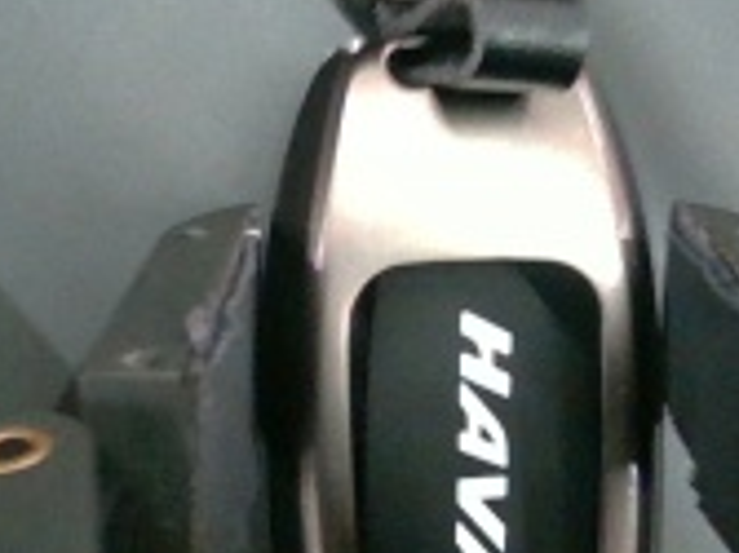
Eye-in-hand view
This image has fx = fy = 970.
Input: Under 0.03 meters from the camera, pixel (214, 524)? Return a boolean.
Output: false
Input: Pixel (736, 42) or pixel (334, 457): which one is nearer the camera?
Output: Pixel (334, 457), I think.
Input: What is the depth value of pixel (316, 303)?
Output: About 0.081 meters.
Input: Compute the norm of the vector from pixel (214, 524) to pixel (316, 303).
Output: They're about 0.020 meters apart.
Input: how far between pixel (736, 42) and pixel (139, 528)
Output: I get 0.091 meters.
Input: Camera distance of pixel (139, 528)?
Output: The depth is 0.070 meters.
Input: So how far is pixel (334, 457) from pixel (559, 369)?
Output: Estimated: 0.021 meters.
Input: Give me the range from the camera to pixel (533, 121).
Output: Maybe 0.083 meters.
